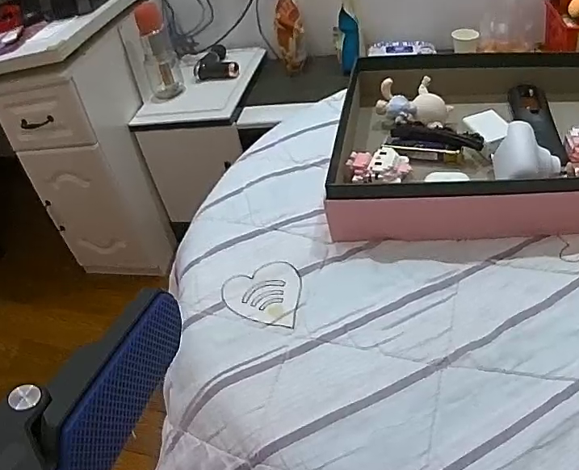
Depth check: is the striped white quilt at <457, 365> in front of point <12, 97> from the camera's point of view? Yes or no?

yes

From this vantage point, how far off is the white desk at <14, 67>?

99.2 cm

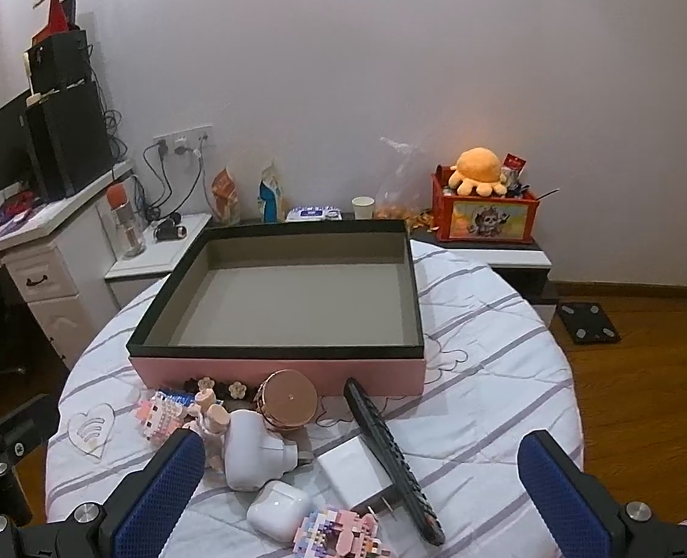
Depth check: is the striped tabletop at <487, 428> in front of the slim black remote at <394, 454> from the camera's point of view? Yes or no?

no

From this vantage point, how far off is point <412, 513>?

20.6 cm

